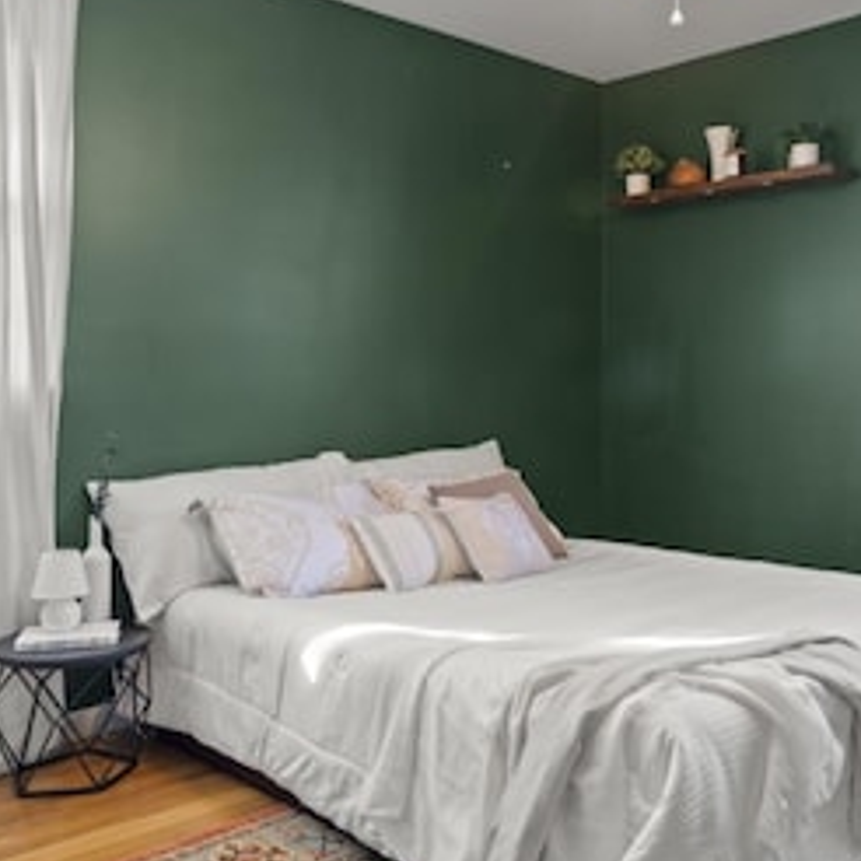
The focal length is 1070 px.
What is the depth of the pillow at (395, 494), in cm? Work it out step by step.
Endpoints: (366, 495), (432, 493)
Actual size ≈ 22.4 cm
Size in pixels = sqrt((432 - 366)^2 + (495 - 493)^2) = 66 px
Depth = focal length * actual size / size in pixels = 1070 * 22.4 / 66 = 363.2 cm
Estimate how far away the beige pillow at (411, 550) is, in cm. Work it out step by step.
Endpoints: (352, 519), (470, 575)
Actual size ≈ 40.0 cm
Size in pixels = sqrt((470 - 352)^2 + (575 - 519)^2) = 131 px
Depth = focal length * actual size / size in pixels = 1070 * 40.0 / 131 = 326.7 cm
